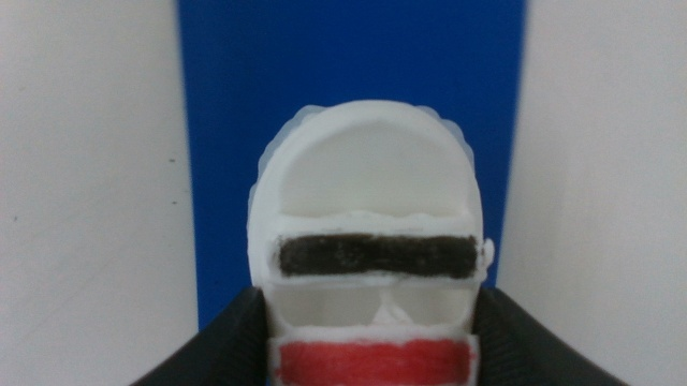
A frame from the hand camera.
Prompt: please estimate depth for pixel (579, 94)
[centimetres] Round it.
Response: 16

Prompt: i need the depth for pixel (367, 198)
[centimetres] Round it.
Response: 10

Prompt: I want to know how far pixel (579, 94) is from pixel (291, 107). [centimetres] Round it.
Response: 9

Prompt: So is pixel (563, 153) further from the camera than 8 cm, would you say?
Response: yes

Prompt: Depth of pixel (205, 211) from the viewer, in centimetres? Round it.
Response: 16

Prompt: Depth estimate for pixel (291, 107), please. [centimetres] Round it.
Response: 15

